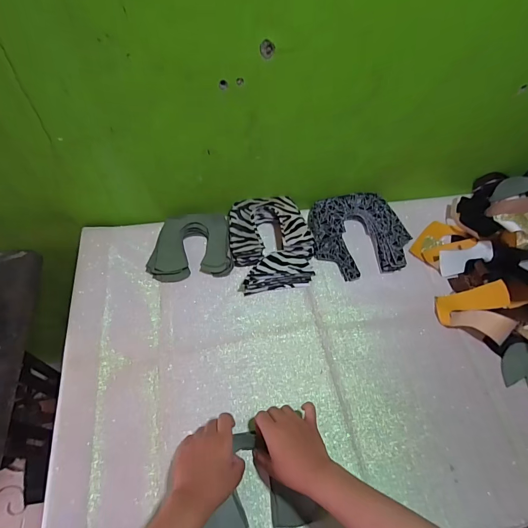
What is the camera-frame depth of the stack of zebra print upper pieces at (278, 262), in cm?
67.1
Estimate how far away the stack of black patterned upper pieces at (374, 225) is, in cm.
70.4
